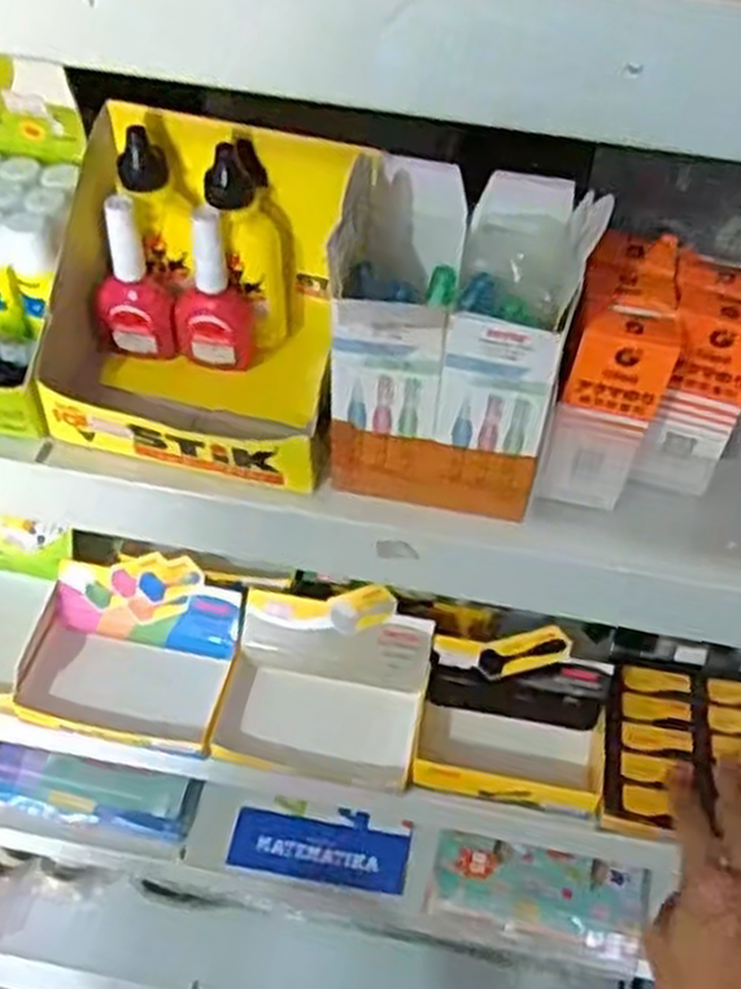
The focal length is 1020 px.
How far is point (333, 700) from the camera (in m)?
0.683
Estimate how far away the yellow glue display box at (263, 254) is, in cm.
48.0
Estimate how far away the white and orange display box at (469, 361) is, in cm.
44.4
